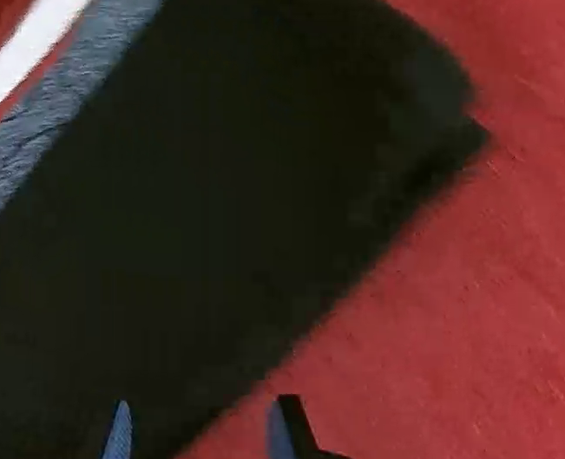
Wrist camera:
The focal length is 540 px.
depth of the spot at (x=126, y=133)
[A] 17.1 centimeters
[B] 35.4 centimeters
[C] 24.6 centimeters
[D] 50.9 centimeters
A
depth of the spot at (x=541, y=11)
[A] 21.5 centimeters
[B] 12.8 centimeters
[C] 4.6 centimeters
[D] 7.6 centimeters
B
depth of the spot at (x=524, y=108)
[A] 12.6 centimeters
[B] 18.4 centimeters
A
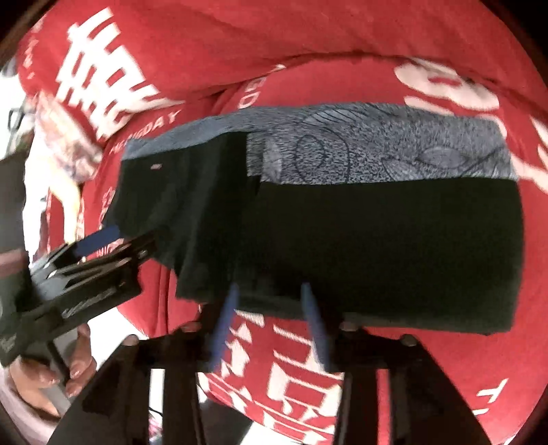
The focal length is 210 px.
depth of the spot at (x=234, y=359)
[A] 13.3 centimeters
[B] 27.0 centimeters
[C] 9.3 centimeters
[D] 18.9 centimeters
D
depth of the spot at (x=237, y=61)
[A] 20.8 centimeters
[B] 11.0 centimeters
A
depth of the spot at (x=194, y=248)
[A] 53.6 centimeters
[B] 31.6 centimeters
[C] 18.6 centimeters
C
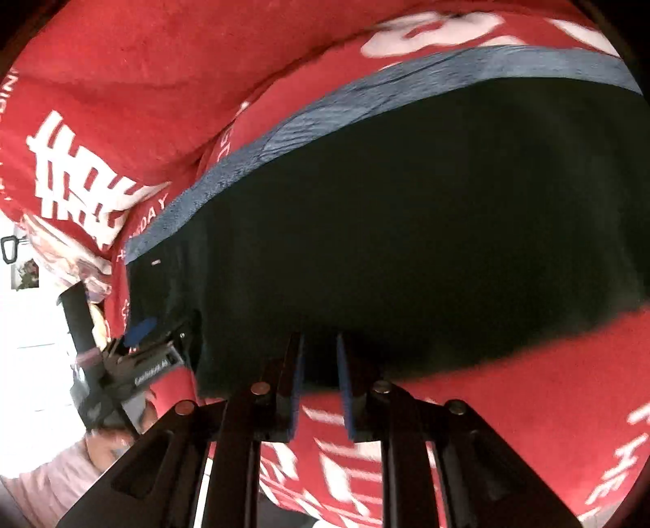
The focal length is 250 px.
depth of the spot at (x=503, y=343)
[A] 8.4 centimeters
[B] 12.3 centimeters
A
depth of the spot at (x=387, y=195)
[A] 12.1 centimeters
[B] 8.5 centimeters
A
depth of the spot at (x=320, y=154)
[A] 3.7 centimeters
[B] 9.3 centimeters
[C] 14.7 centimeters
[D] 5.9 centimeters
C
